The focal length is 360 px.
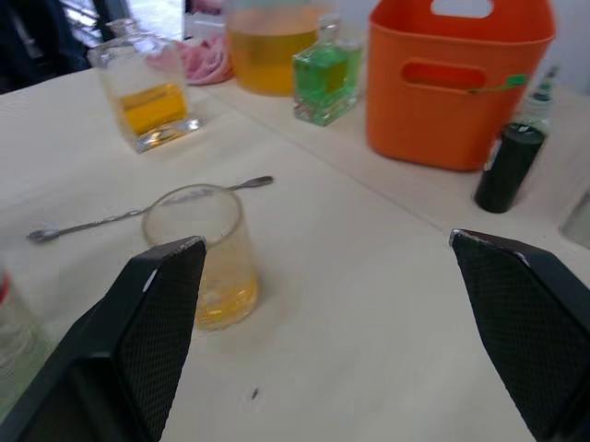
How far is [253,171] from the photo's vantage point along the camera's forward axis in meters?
0.43

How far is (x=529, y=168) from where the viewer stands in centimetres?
33.6

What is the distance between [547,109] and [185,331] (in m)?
0.35

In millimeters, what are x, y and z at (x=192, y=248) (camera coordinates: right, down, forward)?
(-26, 8, 92)

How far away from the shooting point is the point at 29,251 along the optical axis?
344 mm

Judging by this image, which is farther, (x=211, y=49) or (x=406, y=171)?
(x=211, y=49)

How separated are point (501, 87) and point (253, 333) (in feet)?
1.04

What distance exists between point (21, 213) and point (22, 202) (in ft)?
0.06

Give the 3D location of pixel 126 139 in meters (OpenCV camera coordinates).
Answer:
(-0.222, -0.104, 0.475)

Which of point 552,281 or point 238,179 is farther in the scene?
point 238,179

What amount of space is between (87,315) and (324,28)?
0.47 meters

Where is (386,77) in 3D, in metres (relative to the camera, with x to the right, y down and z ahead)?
(0.095, -0.144, 0.369)

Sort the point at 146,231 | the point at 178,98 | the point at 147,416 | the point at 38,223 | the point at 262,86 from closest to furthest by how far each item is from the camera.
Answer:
the point at 147,416 < the point at 146,231 < the point at 38,223 < the point at 178,98 < the point at 262,86

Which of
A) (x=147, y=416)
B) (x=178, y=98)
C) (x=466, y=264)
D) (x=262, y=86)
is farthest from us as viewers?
(x=262, y=86)

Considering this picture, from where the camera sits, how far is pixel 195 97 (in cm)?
57.1

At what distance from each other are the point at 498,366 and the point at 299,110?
18.32 inches

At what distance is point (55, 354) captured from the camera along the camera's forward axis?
56 mm

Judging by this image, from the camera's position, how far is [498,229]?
355 millimetres

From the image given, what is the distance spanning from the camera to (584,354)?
0.190 feet

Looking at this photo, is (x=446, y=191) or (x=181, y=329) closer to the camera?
(x=181, y=329)

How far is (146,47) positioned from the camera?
0.42 metres

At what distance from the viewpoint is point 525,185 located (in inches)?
15.72

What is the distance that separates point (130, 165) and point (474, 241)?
0.44 meters
